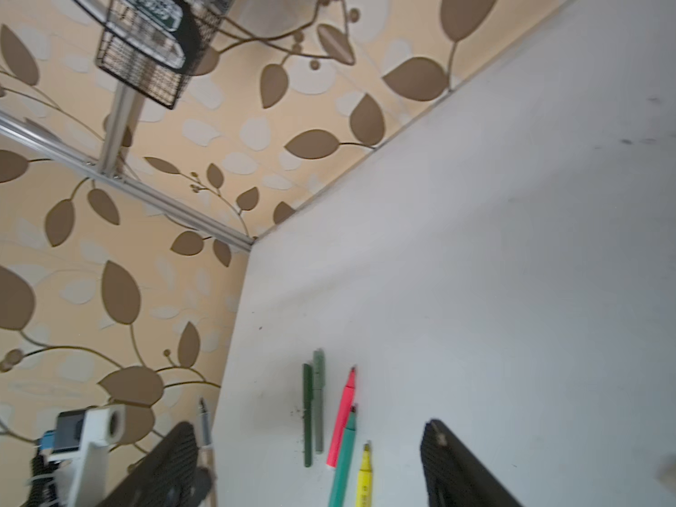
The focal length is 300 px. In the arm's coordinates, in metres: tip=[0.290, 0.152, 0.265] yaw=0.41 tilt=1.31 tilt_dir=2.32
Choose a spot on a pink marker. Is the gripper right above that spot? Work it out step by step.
Pink marker: pixel (347, 397)
Where the gripper would land: (576, 486)
Offset right in the picture ≈ -0.210 m
Offset up in the picture ≈ 0.107 m
Picture right, in the arm's axes = (cos(yaw), sin(yaw)) = (cos(0.41), sin(0.41)) = (0.917, 0.399)
Picture up, in the arm's axes = (-sin(yaw), cos(yaw)) = (-0.399, 0.917)
Move = offset right * picture right + offset up * picture up = -0.210 * (0.917, 0.399) + 0.107 * (-0.399, 0.917) = (-0.235, 0.014) m
Goal = tip + move = (0.290, 0.152) + (-0.235, 0.014) = (0.055, 0.166) m
Distance to move = sqrt((-0.235)^2 + 0.014^2) = 0.235 m
Lined up (within 0.02 m)? 0.235 >= 0.02, so no
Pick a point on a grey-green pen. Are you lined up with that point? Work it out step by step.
Grey-green pen: pixel (317, 354)
Where the gripper would land: (576, 486)
Offset right in the picture ≈ -0.267 m
Offset up in the picture ≈ 0.184 m
Picture right, in the arm's axes = (cos(yaw), sin(yaw)) = (cos(0.41), sin(0.41)) = (0.917, 0.399)
Picture up, in the arm's axes = (-sin(yaw), cos(yaw)) = (-0.399, 0.917)
Move = offset right * picture right + offset up * picture up = -0.267 * (0.917, 0.399) + 0.184 * (-0.399, 0.917) = (-0.318, 0.062) m
Goal = tip + move = (0.290, 0.152) + (-0.318, 0.062) = (-0.028, 0.214) m
Distance to move = sqrt((-0.318)^2 + 0.062^2) = 0.324 m
Lined up (within 0.02 m)? 0.324 >= 0.02, so no
